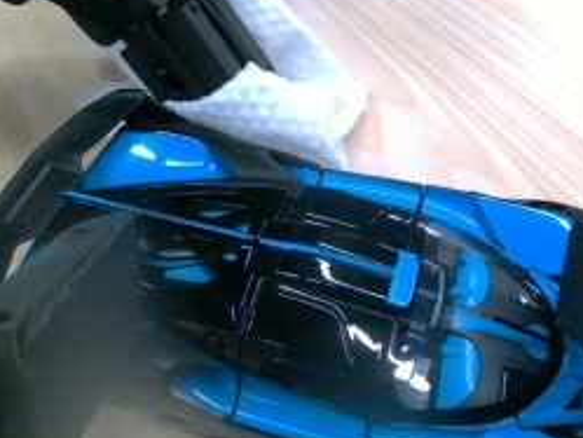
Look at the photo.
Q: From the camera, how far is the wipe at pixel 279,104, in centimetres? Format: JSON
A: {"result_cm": 13.1}
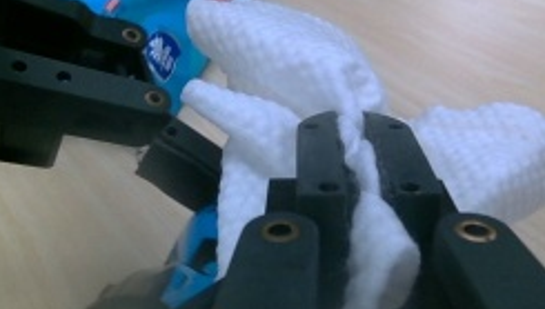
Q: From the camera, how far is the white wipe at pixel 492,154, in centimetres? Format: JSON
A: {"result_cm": 9.6}
